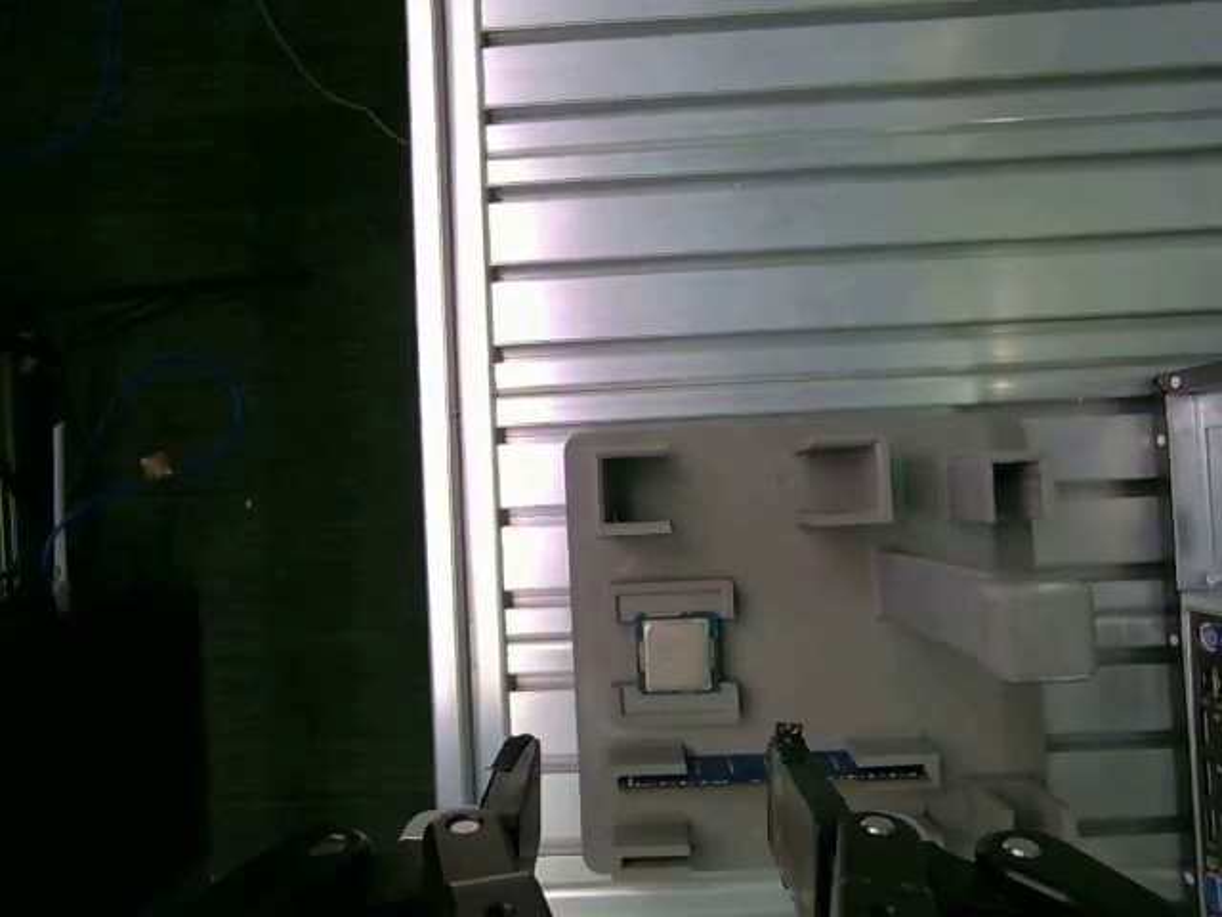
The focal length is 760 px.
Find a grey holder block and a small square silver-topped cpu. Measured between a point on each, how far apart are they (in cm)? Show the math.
Grey holder block: at (1028, 629), depth ≈ 21.3 cm
Small square silver-topped cpu: at (676, 648), depth ≈ 34.1 cm
Difference in the image plane ≈ 9.6 cm
Depth difference = 34.1 - 21.3 = 12.8 cm
Total distance = √(difference in the image plane² + depth difference²) = √(9.6² + 12.8²) = 16.0 cm
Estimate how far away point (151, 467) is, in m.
1.247
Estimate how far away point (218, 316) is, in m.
1.256
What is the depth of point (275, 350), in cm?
124.8
